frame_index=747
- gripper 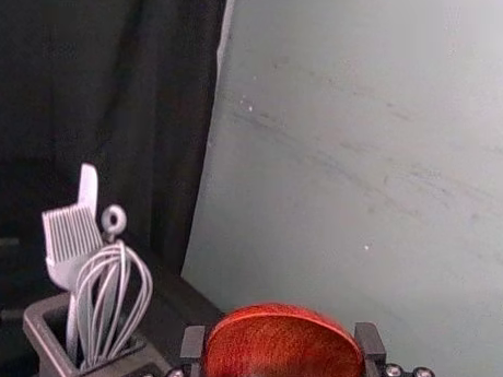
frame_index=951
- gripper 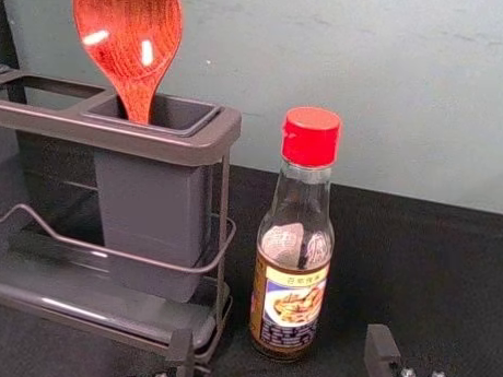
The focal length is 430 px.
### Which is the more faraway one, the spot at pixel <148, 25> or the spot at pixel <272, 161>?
The spot at pixel <272, 161>

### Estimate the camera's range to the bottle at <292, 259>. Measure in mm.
Roughly 243 millimetres

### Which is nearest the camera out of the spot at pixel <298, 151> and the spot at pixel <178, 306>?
The spot at pixel <298, 151>

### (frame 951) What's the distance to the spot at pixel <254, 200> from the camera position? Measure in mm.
Roughly 467 millimetres

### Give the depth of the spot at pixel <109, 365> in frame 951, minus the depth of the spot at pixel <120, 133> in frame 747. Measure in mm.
-607 millimetres

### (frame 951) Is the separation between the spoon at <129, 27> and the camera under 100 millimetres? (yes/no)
No

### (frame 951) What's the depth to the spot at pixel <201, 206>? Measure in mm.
Roughly 250 millimetres

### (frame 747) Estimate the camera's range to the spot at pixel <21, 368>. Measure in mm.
Roughly 436 millimetres

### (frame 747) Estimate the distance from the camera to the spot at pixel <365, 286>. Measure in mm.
Roughly 775 millimetres

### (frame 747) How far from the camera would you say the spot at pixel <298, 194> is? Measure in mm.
Roughly 829 millimetres

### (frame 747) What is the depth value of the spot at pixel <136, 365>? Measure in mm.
Roughly 282 millimetres

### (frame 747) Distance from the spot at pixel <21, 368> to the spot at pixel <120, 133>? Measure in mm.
Roughly 543 millimetres

